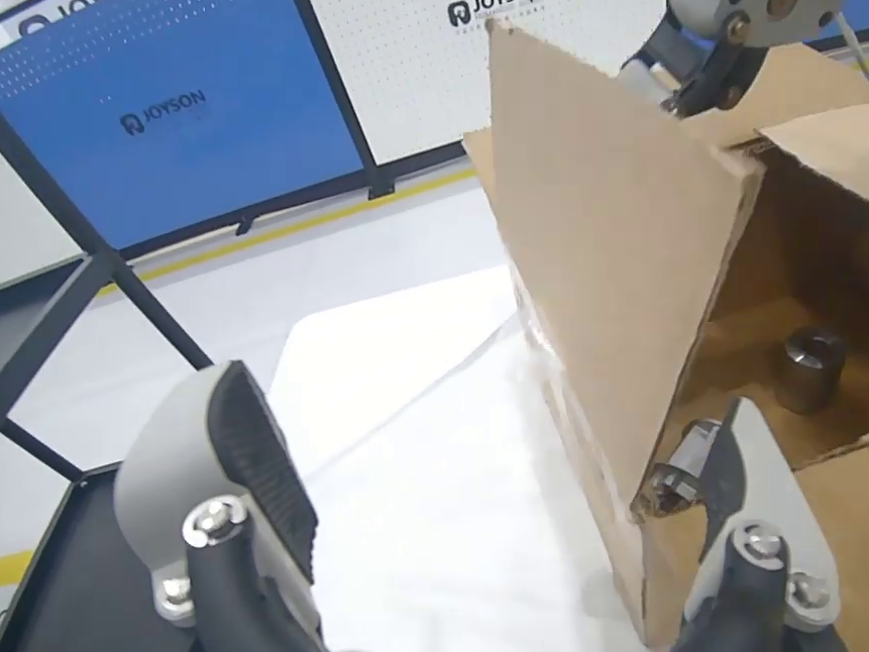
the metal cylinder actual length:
6.3 centimeters
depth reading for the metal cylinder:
32.0 centimeters
